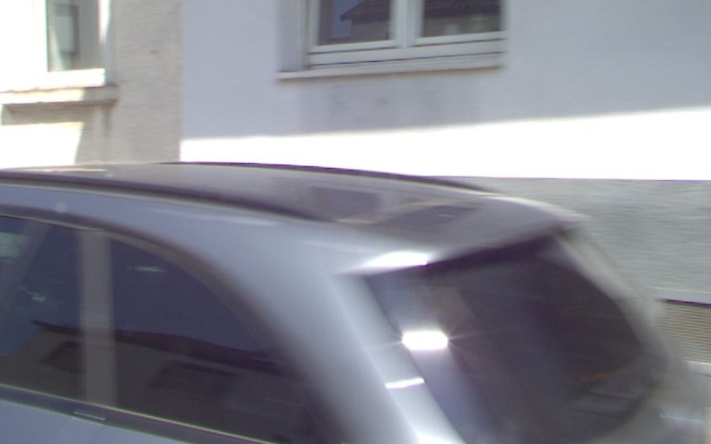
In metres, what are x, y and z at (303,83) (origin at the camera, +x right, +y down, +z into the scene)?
(-0.36, -0.90, 5.69)

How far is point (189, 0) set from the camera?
617 centimetres

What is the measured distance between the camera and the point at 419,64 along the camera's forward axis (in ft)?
18.1

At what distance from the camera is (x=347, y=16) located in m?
7.75

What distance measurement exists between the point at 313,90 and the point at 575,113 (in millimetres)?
1772

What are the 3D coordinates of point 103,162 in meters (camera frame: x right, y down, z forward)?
(-2.05, -0.46, 6.84)

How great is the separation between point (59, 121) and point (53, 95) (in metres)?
0.22

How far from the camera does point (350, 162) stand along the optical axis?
5.54 meters

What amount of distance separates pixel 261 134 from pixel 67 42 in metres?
2.97

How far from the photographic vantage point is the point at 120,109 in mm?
6728

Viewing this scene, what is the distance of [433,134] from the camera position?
5.21 metres

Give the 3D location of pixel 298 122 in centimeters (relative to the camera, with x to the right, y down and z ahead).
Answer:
(-40, -65, 575)

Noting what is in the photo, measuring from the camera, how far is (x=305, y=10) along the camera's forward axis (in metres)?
5.90

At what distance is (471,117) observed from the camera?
509 centimetres

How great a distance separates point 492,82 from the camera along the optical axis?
16.4 ft

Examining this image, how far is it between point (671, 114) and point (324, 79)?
2.18 m
